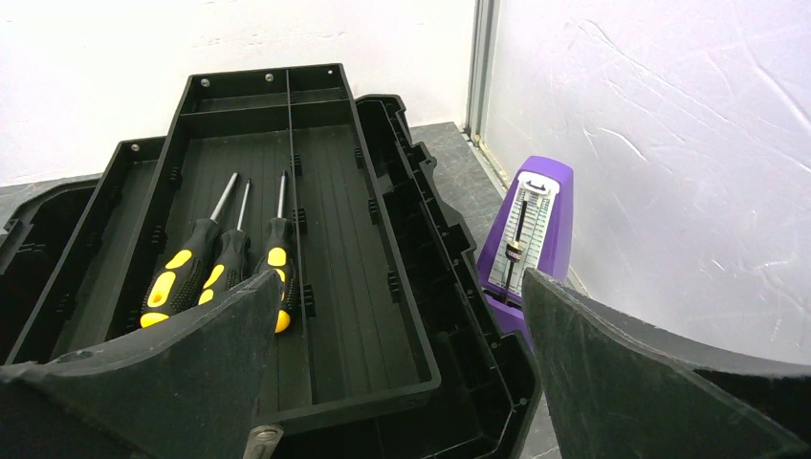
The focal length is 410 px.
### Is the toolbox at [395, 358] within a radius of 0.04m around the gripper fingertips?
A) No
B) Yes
A

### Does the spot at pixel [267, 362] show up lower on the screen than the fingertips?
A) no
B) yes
B

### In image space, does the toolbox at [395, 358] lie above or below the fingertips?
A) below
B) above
A

